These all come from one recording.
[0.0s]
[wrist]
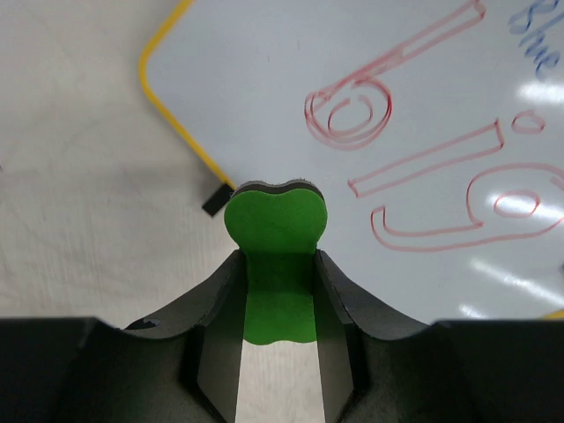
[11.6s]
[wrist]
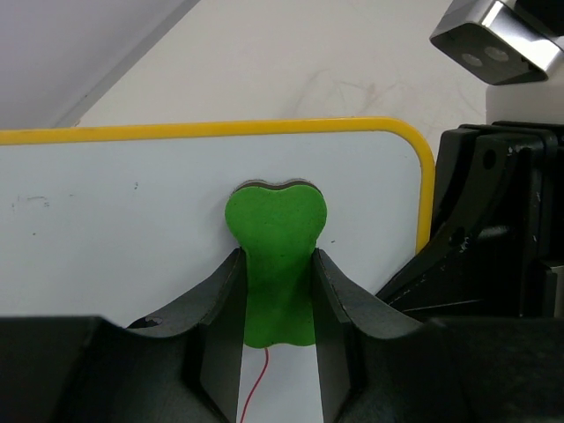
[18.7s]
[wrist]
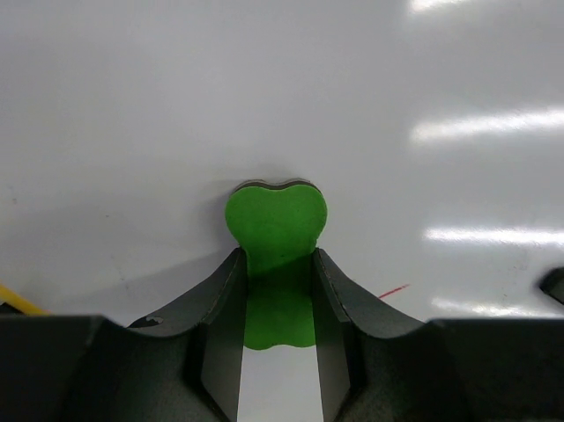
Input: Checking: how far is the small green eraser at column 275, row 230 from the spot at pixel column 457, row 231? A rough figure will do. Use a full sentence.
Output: As the crow flies, the small green eraser at column 275, row 230 to the spot at pixel column 457, row 231 is 82 millimeters.
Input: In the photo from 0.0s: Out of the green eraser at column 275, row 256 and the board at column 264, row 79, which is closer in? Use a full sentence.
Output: Between the green eraser at column 275, row 256 and the board at column 264, row 79, the lens is nearest to the green eraser.
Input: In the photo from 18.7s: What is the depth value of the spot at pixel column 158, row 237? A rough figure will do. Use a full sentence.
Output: Seen from the camera, the spot at pixel column 158, row 237 lies at a depth of 143 millimeters.
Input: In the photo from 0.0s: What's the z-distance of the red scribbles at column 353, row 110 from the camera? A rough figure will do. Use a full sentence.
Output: The range from the camera to the red scribbles at column 353, row 110 is 231 millimeters.
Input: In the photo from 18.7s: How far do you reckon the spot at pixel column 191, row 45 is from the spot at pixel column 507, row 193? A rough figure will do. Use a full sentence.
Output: The Euclidean distance from the spot at pixel column 191, row 45 to the spot at pixel column 507, row 193 measures 145 millimeters.
